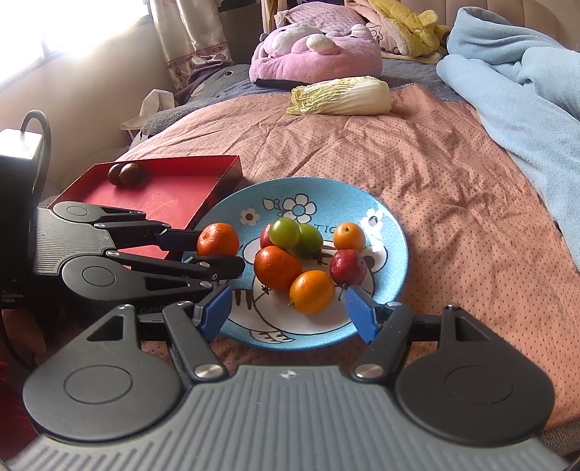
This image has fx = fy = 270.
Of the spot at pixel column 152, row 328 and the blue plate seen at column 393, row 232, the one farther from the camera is the blue plate seen at column 393, row 232.
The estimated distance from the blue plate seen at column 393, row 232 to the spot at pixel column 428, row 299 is 2.8 in.
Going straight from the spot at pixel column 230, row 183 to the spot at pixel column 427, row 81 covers 27.6 in.
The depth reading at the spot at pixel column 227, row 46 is 52.0 in.
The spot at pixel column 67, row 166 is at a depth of 37.9 in.
